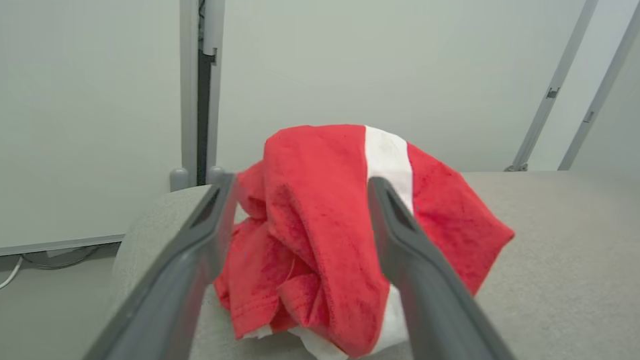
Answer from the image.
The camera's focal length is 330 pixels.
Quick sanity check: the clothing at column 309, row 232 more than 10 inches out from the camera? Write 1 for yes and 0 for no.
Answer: 0
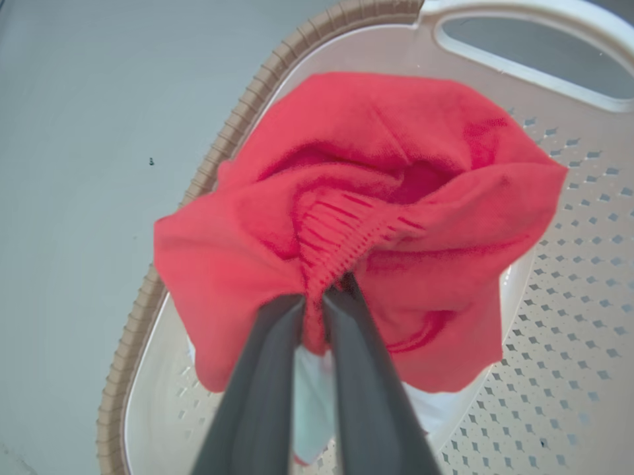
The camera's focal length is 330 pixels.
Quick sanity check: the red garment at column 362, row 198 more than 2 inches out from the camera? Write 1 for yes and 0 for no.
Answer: 1
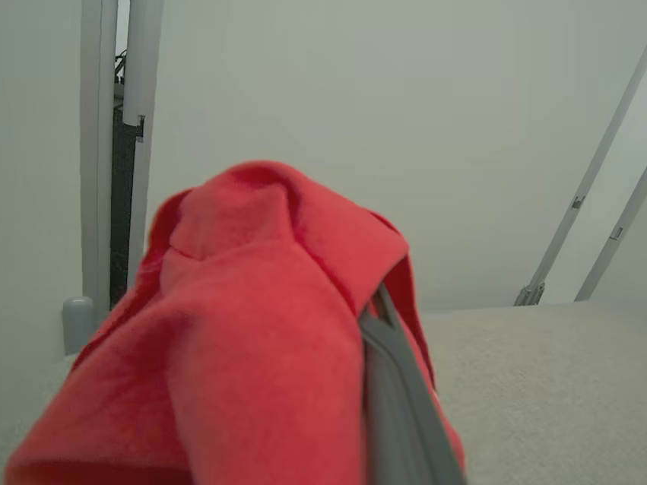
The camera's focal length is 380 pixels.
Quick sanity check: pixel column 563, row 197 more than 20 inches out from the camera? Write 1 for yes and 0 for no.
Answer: 1
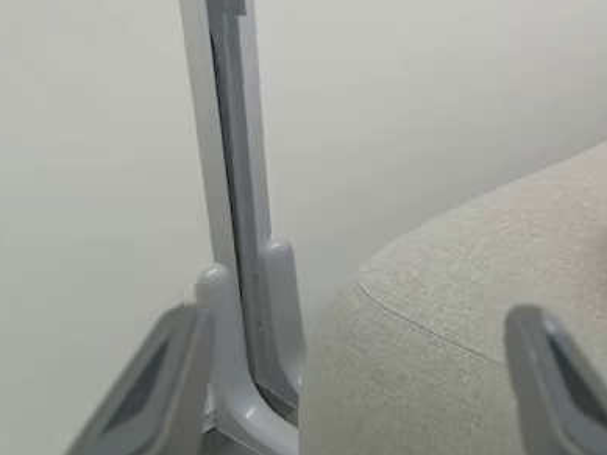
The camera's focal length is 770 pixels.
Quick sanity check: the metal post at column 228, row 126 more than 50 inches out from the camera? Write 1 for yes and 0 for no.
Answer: 0
